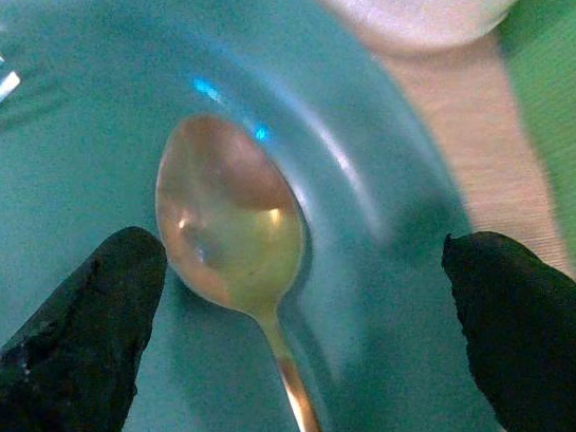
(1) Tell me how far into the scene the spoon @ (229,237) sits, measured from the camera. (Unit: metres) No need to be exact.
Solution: About 0.11 m.
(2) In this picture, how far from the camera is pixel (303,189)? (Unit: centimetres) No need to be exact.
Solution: It's roughly 12 cm from the lens.
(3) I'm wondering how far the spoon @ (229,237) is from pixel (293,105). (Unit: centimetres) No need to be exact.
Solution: About 4 cm.
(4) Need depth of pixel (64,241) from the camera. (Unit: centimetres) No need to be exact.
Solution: Looks like 10 cm.
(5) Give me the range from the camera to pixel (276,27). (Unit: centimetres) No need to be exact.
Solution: It's 12 cm away.
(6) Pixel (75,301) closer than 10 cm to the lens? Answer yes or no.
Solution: yes
